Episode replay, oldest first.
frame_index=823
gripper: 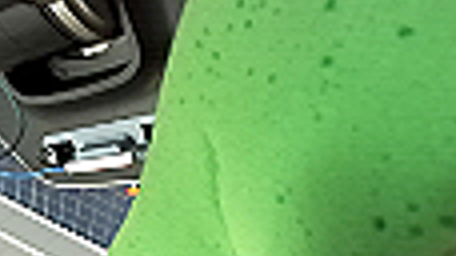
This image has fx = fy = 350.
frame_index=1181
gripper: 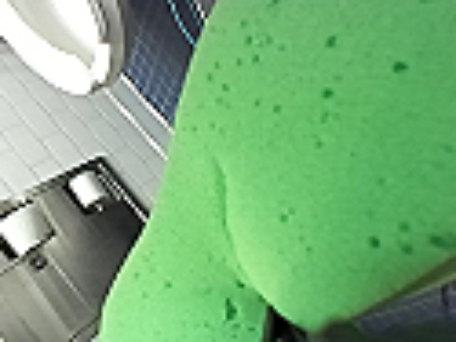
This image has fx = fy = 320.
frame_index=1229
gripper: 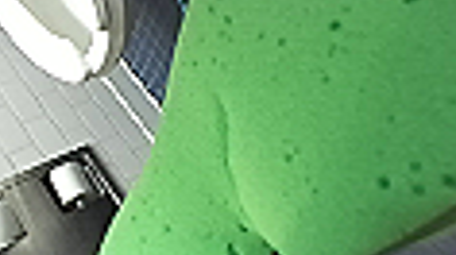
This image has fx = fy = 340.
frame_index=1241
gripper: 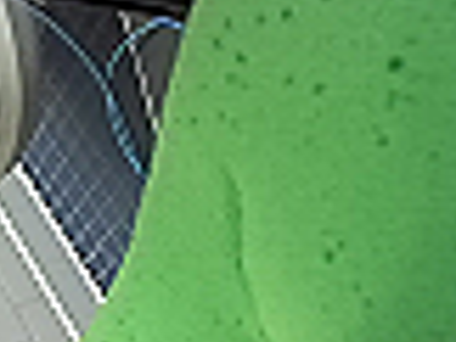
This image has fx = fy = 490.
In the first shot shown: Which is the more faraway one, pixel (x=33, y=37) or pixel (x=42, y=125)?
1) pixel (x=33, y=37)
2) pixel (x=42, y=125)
2
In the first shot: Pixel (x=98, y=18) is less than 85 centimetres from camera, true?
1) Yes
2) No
1
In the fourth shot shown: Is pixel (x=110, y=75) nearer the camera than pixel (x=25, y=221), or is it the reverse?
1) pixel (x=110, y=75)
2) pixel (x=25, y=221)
1
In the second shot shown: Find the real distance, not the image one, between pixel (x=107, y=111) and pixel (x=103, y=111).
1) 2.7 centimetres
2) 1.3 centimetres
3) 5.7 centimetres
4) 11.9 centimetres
2
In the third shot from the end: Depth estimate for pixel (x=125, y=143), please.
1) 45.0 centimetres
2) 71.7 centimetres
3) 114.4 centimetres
3
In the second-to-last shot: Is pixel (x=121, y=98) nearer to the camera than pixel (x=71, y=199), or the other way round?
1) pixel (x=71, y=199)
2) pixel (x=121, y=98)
1
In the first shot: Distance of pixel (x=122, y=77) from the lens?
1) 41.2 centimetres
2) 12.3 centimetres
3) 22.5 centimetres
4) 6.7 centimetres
1
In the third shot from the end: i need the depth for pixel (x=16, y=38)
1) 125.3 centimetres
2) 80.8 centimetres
2
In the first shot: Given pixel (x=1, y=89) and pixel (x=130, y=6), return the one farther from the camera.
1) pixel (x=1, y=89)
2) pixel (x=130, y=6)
1
